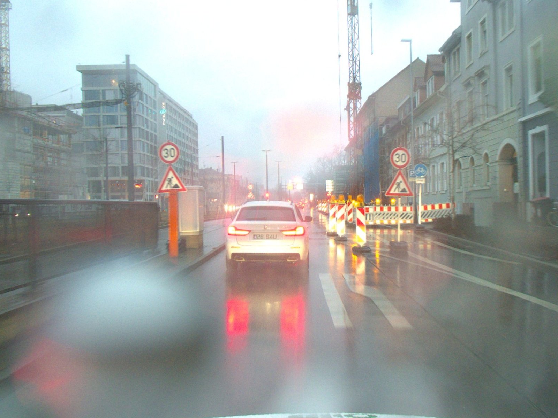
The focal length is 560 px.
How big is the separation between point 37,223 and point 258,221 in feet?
17.4

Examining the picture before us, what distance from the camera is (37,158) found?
113 ft

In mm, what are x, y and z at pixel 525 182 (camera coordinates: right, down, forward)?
(11488, -1192, 25813)

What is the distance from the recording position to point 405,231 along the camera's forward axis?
29.6 m

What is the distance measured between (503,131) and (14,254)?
2700 cm

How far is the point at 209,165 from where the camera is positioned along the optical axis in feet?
52.4

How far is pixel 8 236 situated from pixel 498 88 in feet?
93.1

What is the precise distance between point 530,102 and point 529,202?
14.1 ft

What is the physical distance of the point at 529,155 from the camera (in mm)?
25233

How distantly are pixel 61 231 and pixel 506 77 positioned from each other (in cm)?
2653

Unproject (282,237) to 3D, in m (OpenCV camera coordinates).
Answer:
(0.07, 0.55, 11.17)

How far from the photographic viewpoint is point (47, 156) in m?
34.6

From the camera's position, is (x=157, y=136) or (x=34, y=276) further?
(x=157, y=136)

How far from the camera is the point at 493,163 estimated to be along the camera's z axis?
30.0m

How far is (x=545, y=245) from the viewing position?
51.6ft

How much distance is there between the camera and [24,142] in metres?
33.6

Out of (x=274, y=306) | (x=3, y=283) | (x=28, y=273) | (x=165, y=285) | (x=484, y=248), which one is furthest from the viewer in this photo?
(x=484, y=248)

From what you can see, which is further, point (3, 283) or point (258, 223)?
point (258, 223)

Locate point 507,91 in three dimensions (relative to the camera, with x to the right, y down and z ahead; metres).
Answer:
(11.66, -5.73, 28.28)

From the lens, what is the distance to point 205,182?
15942 mm

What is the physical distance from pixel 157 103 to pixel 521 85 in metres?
18.3

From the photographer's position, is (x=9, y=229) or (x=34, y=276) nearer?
(x=9, y=229)

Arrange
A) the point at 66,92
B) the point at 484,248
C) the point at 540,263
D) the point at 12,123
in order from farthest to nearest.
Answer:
the point at 12,123 → the point at 484,248 → the point at 66,92 → the point at 540,263
